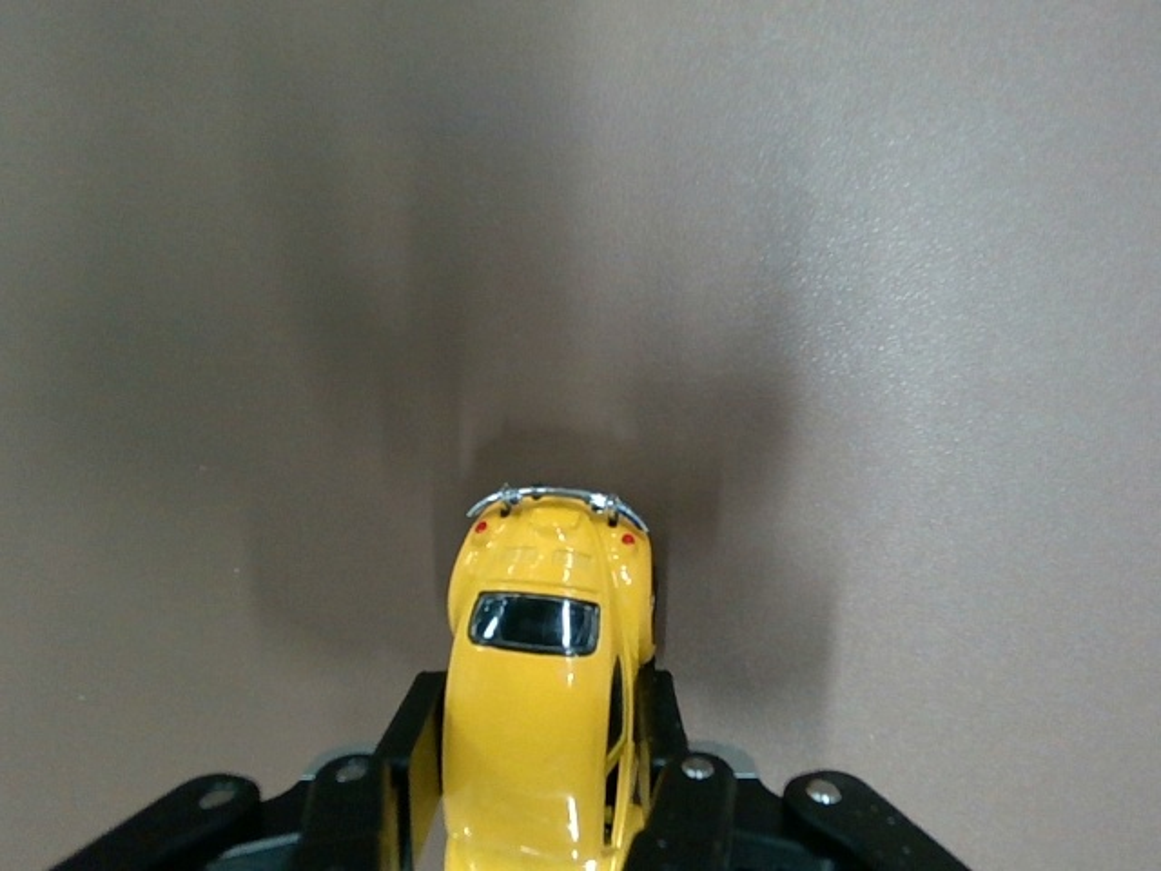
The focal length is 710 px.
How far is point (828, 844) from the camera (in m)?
0.097
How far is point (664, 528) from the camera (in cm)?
16.2
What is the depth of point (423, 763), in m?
0.134
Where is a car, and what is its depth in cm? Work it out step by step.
Pixel: (550, 590)
Endpoints: (448, 676), (635, 684)
Span in the image = sqrt((635 - 448)^2 + (684 - 676)^2) = 187 px
True span: about 3.7 cm
Distance from the camera = focal length * true span / span in the image = 710 * 3.7 / 187 = 14.0 cm
